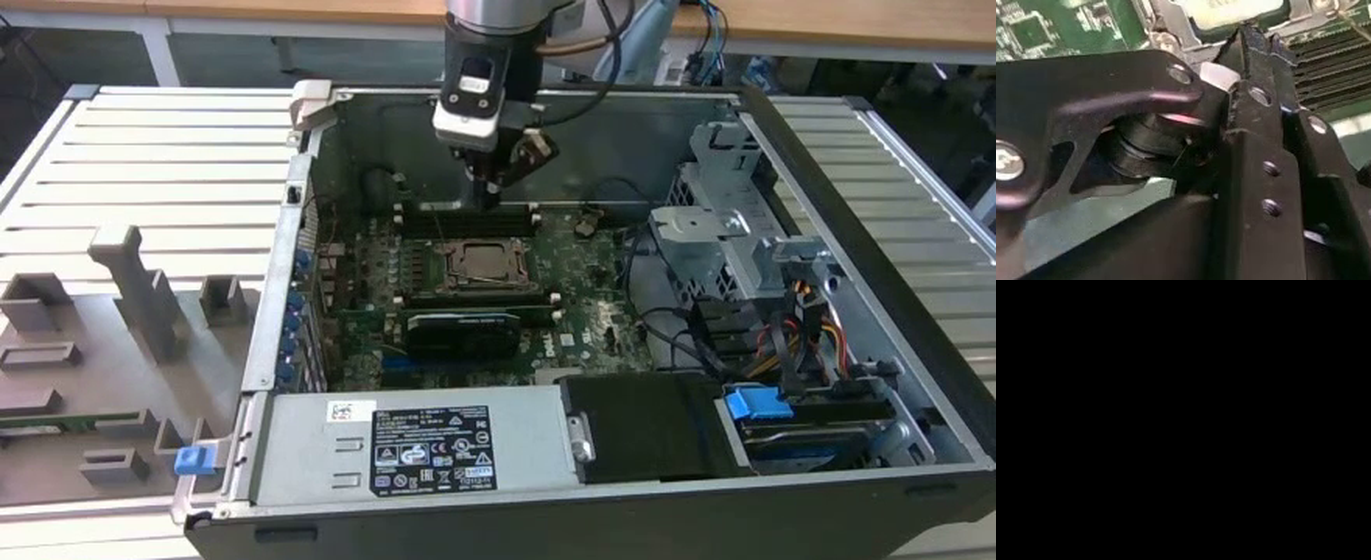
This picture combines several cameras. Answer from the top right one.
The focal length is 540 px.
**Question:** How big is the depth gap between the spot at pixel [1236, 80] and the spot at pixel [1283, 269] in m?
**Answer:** about 0.058 m

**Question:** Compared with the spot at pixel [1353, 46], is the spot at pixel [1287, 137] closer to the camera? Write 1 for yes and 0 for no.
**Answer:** 1

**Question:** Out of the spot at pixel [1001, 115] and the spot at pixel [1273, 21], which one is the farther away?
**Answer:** the spot at pixel [1273, 21]

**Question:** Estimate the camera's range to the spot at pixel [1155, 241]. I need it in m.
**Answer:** about 0.076 m

